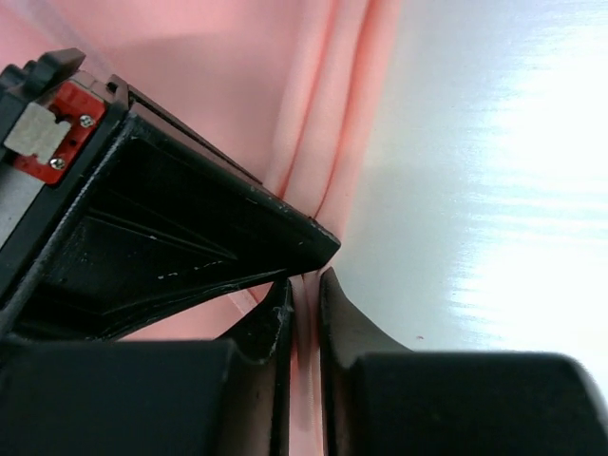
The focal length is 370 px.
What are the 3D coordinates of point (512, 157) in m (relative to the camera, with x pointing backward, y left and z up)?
(-0.125, -0.069, 0.025)

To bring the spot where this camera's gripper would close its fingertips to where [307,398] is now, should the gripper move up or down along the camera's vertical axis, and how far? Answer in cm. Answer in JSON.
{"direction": "down", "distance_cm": 4.6}

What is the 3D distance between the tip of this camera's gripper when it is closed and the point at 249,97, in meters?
0.075

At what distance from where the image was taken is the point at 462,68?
0.126 metres

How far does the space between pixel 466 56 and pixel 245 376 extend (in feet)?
0.414

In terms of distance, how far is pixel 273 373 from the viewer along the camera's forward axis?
0.073 meters

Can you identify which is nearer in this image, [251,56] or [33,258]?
[33,258]

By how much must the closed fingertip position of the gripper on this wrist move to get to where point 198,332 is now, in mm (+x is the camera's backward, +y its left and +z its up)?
(-27, 51, -30)

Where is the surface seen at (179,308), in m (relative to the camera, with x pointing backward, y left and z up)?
(-0.111, 0.039, -0.024)

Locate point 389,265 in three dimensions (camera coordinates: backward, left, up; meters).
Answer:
(-0.144, -0.031, -0.014)

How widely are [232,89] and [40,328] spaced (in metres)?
0.107

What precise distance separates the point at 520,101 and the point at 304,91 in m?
0.073

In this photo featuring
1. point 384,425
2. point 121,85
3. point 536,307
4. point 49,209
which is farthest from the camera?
point 536,307

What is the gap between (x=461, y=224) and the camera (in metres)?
0.133

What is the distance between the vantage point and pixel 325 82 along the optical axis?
134 mm

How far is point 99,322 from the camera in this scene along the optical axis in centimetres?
10.2

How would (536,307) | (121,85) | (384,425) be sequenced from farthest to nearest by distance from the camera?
1. (536,307)
2. (121,85)
3. (384,425)

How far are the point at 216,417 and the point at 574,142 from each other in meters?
0.134

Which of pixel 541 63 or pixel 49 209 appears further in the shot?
pixel 541 63

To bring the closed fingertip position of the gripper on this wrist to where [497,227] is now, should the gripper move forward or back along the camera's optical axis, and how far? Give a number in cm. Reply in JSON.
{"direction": "back", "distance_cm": 1.9}

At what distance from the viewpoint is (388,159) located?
138mm

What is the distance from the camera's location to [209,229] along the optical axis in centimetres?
10.3

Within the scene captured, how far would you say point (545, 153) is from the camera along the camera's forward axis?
122mm

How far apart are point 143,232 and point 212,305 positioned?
0.273ft

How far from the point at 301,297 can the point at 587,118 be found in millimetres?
110

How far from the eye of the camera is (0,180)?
74mm

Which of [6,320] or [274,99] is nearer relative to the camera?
[6,320]
